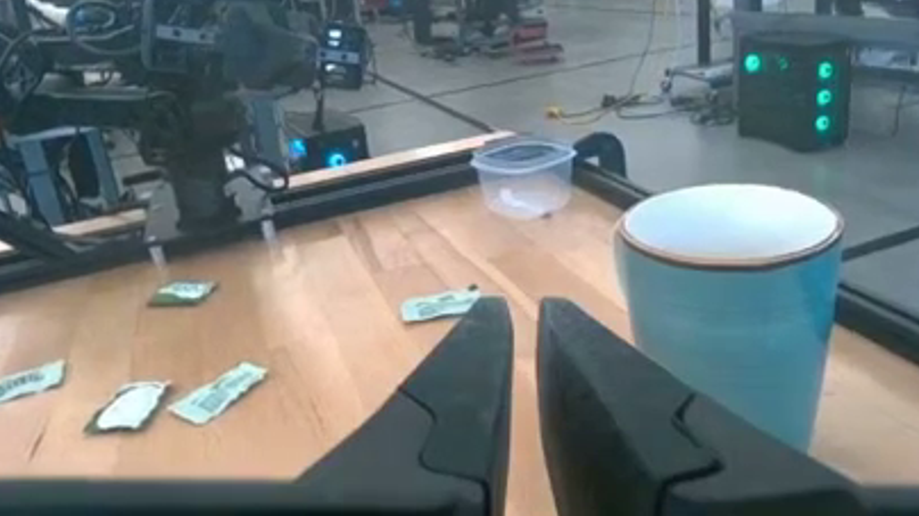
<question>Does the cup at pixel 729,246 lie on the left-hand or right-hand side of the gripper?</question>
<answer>Right.</answer>
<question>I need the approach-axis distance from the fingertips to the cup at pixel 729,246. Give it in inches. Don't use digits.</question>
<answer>Seven inches.</answer>
